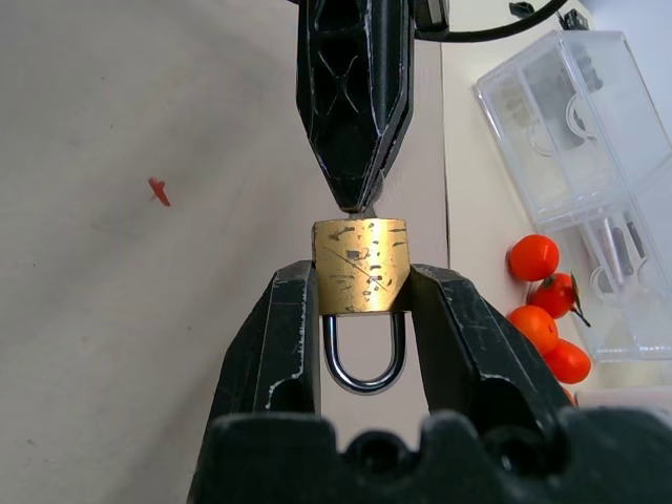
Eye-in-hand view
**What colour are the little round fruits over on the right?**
Red to orange-red

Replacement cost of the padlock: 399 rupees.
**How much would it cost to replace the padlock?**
399 rupees

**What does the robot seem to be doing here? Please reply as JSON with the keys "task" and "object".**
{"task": "holding a lock while another gripper works at its end", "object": "padlock"}

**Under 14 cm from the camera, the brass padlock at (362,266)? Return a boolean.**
true

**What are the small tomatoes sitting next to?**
The tomatoes are next to a clear plastic container.

